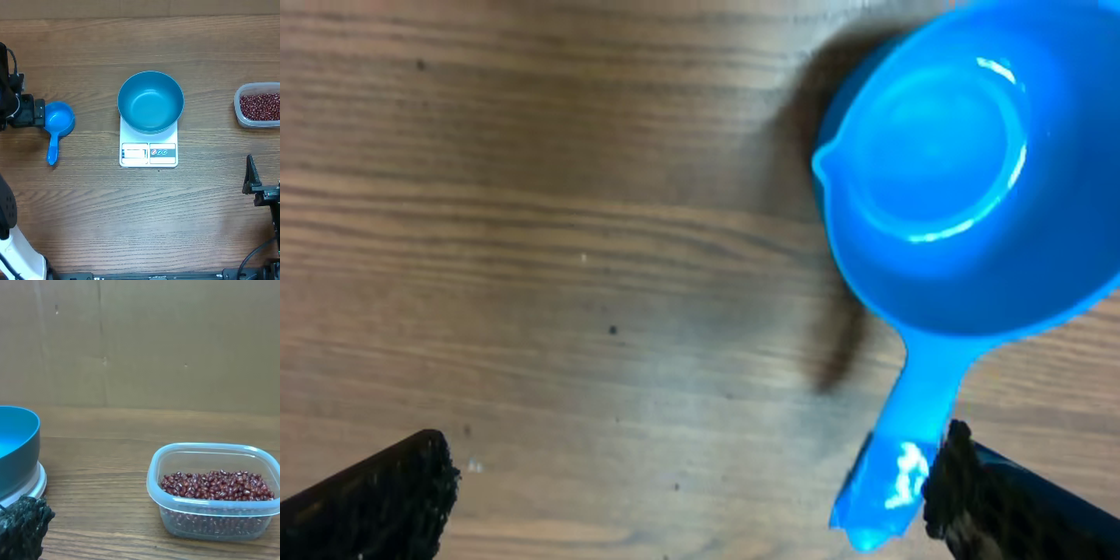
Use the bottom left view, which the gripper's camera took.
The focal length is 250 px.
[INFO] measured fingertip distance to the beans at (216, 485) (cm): 23
